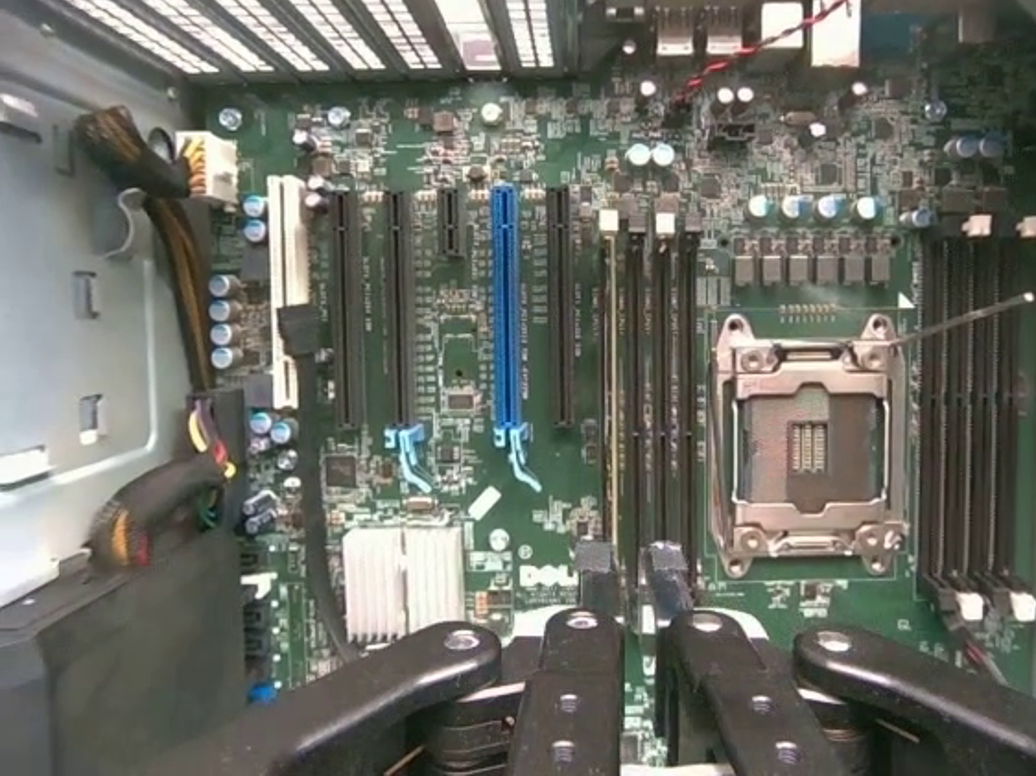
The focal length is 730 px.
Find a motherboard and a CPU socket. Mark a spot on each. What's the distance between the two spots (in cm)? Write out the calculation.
Motherboard: at (596, 295), depth ≈ 28.3 cm
CPU socket: at (804, 417), depth ≈ 28.2 cm
Difference across the image ≈ 9.4 cm
Depth difference = 28.3 - 28.2 = 0.1 cm
Straight-line distance = √(difference across the image² + depth difference²) = √(9.4² + 0.1²) = 9.4 cm
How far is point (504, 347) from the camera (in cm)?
27.4
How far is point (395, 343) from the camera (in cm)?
27.4
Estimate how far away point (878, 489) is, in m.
0.284
